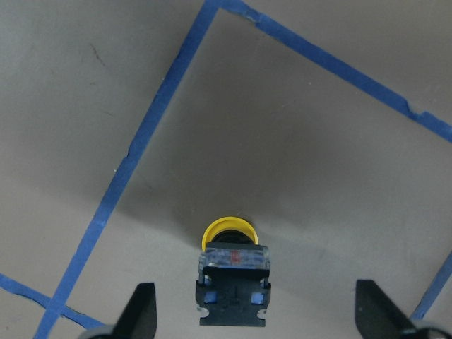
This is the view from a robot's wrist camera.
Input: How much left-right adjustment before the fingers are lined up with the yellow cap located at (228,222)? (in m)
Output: Left 0.013 meters
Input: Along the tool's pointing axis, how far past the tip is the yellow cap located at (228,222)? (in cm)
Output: 6.8 centimeters
